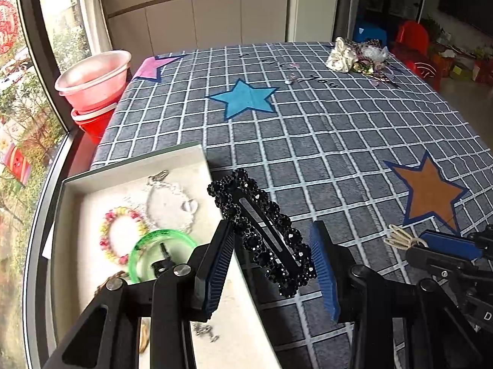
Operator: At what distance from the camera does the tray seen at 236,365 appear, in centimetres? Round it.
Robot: Estimated at 14 centimetres.
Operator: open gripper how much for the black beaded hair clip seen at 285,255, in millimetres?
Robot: Probably around 27 millimetres.
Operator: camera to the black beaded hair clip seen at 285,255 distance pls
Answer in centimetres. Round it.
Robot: 11 centimetres.
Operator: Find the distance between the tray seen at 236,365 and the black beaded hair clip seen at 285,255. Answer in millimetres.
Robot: Around 132 millimetres, point to point.
